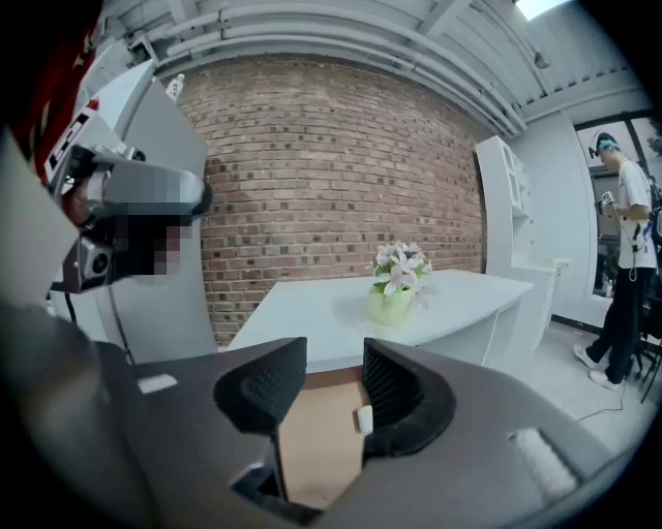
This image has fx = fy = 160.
How far back from the lens is pixel (417,329) (centimeters)? Just the number. -> 29.1
What is the depth value of pixel (462,237) (centimeters)? Just the number. -> 103.7
Would pixel (283,327) be more than 60 cm from the camera in this shot? Return a boolean. -> false
Out of pixel (463,175) and pixel (335,172), which one is the farther away? -> pixel (463,175)
Can you tell how far pixel (336,325) is from the camera (centimeters)? Just the number. -> 32.5
Give the depth of pixel (395,194) relative to the camera. I need it in centimeters. Just the number. -> 88.0
Straight-line distance, pixel (283,327) to pixel (463,175) (centimeters)? Just the number. -> 167.7
